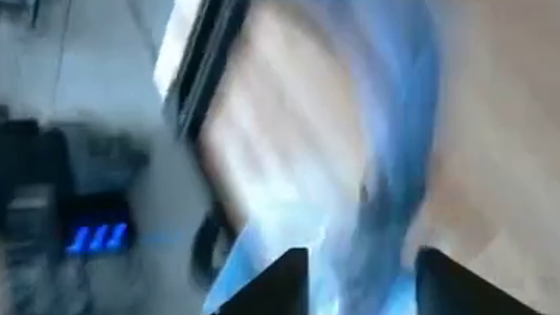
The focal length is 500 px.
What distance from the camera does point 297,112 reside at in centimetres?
49.0

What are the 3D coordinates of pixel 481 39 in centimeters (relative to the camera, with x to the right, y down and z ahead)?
(13.1, -7.6, 31.8)

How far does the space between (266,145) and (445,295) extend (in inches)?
17.49

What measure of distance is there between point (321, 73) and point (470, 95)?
16.3 centimetres

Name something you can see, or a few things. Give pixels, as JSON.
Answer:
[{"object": "blurred pale strand", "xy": [383, 169]}]

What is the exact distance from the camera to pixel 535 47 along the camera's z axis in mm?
286

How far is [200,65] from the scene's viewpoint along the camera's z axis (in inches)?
22.38

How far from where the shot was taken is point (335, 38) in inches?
17.31

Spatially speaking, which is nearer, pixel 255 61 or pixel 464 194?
pixel 464 194

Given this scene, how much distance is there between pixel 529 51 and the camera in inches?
11.41

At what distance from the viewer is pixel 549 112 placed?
28.1cm

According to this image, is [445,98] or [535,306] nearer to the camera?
[535,306]

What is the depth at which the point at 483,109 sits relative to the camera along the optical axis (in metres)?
0.32

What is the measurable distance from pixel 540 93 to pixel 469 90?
5.1 centimetres

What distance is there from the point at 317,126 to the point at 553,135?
225 millimetres

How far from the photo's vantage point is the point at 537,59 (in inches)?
11.23

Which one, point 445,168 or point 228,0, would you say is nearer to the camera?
point 445,168

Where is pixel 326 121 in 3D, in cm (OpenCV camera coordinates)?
(4.3, -3.2, 45.6)
